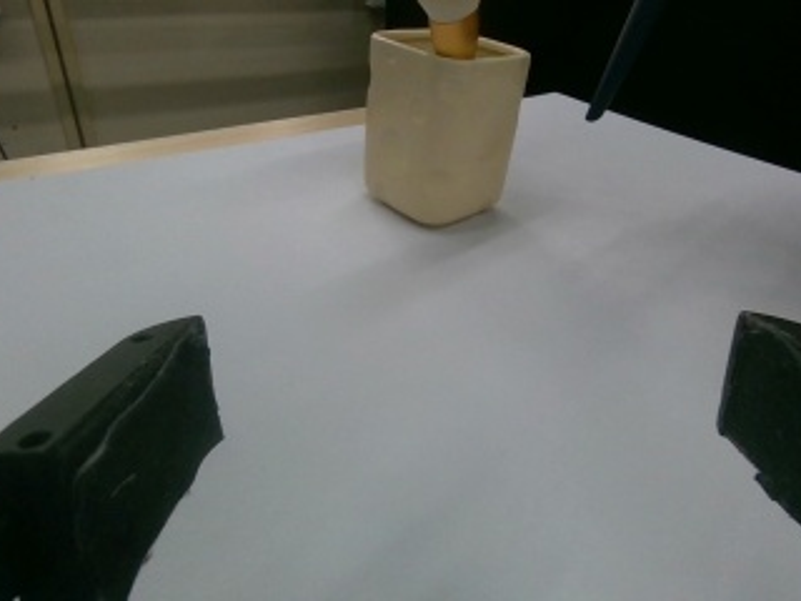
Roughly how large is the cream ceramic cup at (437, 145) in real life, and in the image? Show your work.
Real size ≈ 10.2 cm
Edges: (428, 224), (449, 58)
Size in the image = √((449 - 428)² + (224 - 58)²) = 167 px
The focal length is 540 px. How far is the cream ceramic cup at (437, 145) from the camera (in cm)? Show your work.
Distance from the camera = focal length · real size / size in the image = 540 · 10.2 / 167 = 33.0 cm
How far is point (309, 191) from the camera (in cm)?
39.4
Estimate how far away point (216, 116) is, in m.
1.585
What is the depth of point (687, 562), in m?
0.186
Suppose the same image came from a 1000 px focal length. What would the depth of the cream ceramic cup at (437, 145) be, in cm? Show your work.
Distance from the camera = focal length · real size / size in the image = 1000 · 10.2 / 167 = 61.1 cm
